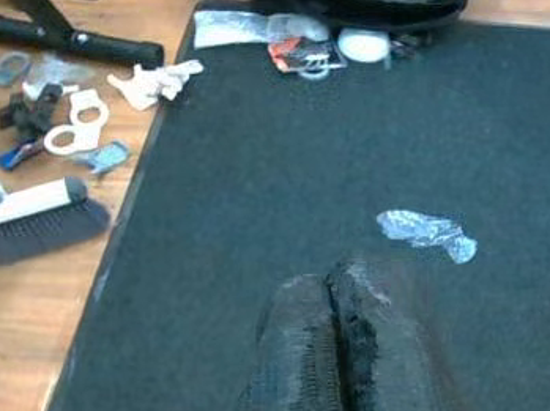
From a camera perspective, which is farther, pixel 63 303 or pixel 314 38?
pixel 314 38

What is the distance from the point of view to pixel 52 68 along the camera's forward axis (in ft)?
3.798

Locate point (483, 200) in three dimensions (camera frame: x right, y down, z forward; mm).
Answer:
(327, -8, 1000)

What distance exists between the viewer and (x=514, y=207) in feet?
3.260

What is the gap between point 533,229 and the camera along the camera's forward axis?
0.969 m

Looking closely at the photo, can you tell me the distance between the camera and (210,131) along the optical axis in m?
1.094

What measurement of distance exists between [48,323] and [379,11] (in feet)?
2.472

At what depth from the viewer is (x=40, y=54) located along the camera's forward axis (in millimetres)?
1206

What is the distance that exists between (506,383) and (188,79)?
731 millimetres

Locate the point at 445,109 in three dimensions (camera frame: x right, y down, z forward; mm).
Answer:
(301, -170, 1122)

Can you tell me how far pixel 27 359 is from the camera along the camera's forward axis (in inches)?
33.86

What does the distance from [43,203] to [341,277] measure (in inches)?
34.23

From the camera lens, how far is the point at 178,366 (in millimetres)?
848

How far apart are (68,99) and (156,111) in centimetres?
15.9

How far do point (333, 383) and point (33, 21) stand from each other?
1.172 meters

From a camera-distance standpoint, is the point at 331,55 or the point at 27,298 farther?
the point at 331,55

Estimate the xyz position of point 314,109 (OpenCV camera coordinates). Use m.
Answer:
(0.070, -0.169, 1.123)

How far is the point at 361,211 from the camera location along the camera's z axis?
0.990m

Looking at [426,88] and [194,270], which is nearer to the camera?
[194,270]

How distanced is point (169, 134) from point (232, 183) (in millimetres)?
152

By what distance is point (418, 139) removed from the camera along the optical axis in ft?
3.543
